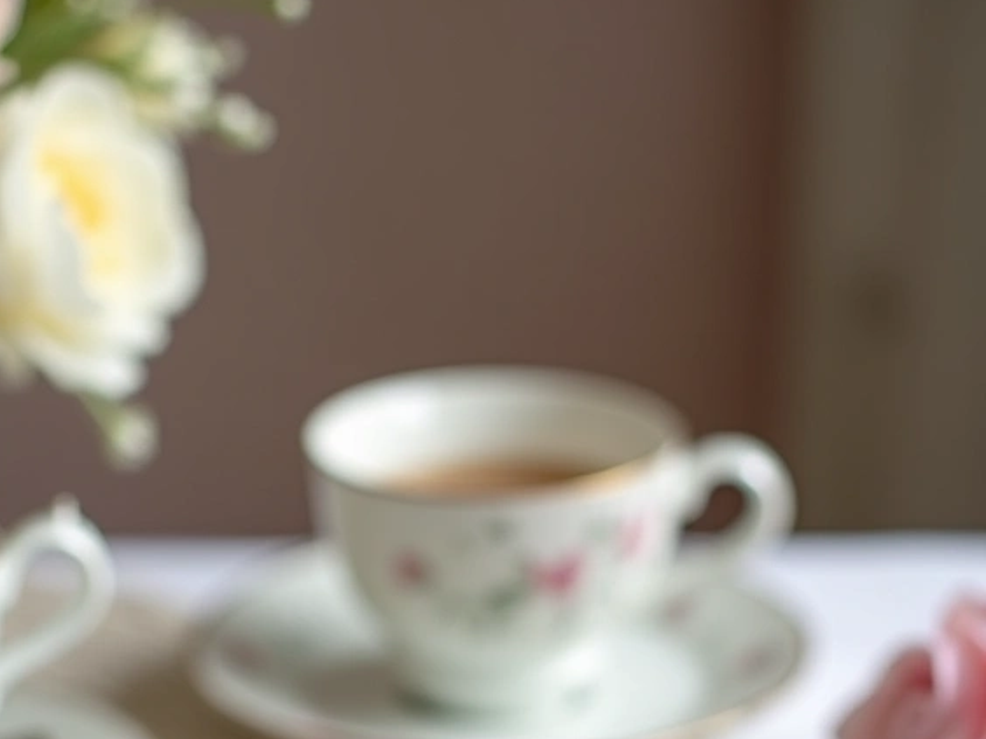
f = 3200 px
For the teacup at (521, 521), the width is 3 inches.
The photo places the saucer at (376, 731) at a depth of 29 inches.
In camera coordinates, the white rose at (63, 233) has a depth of 28 inches.
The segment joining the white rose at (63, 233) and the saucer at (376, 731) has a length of 5 inches.
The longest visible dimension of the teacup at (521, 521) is 4 inches.
